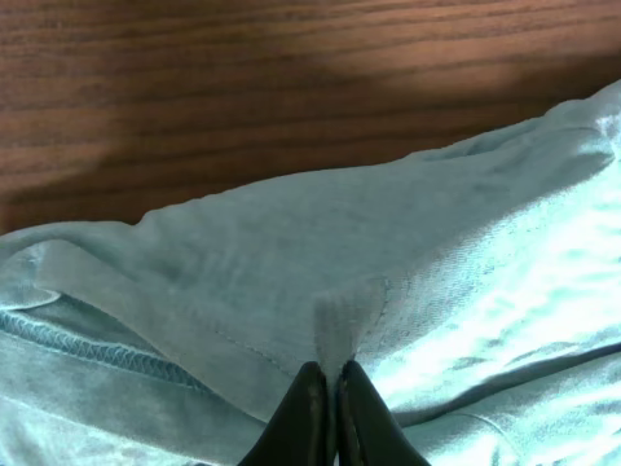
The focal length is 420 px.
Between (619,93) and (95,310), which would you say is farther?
(619,93)

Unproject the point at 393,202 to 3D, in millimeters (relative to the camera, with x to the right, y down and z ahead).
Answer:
(35, -13, 174)

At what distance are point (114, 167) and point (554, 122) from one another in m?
0.183

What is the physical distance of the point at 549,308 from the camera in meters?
0.196

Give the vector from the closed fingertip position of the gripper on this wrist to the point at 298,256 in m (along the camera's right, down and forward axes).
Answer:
(-0.009, -0.024, 0.076)

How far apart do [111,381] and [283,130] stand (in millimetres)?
117

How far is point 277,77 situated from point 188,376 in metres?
0.123

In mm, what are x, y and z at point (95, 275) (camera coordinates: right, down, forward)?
(-76, 15, 152)

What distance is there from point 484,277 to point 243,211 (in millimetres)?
105

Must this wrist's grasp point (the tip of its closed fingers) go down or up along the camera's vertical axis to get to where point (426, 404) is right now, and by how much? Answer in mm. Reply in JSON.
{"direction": "down", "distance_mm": 46}

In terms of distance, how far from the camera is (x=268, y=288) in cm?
17.0

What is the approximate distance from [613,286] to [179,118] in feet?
0.716

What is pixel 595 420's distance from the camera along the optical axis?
0.661ft

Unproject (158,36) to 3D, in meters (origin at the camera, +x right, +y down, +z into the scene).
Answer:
(-0.056, -0.072, 0.157)

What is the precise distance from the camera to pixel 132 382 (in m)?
0.163

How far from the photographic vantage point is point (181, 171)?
0.165 m

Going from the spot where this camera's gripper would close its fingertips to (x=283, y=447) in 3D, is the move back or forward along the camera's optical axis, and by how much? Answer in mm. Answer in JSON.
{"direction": "back", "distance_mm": 36}

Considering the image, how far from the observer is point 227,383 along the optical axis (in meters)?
0.164

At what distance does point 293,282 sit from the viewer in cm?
17.1

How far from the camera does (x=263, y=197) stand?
168 millimetres

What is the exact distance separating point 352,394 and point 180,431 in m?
0.120

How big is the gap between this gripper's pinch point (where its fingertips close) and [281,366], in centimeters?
7.7

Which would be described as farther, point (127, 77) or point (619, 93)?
point (619, 93)

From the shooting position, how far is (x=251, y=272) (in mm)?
169
